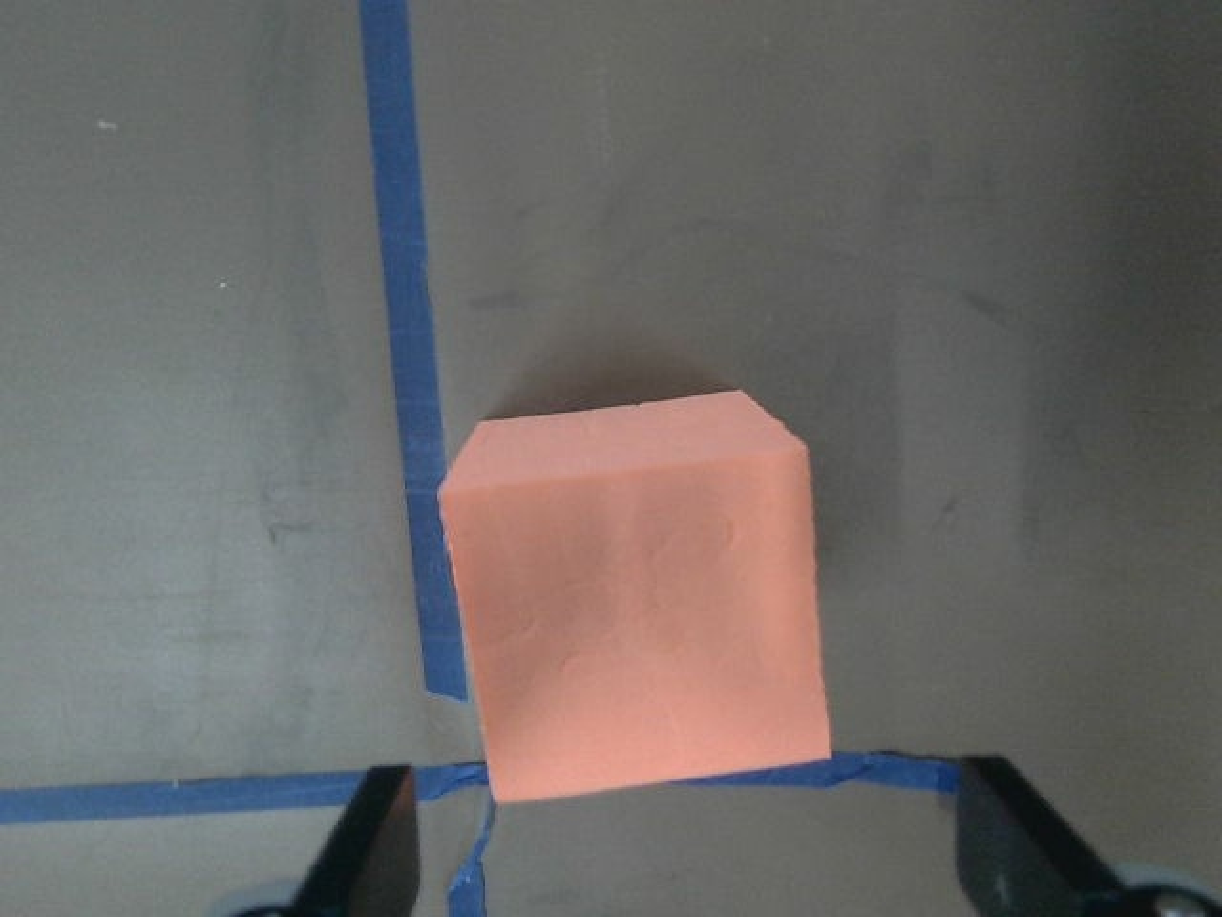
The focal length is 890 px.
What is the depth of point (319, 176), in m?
0.186
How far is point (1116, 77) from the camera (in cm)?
18.8
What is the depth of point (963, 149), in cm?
19.1
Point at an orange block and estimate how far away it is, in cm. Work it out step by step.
Pixel: (634, 543)
Endpoints: (462, 616), (815, 572)
Size in pixels = sqrt((815 - 462)**2 + (616 - 572)**2) = 356 px
True size ~ 6.0 cm
Depth = focal length * true size / size in pixels = 890 * 6.0 / 356 = 15.0 cm
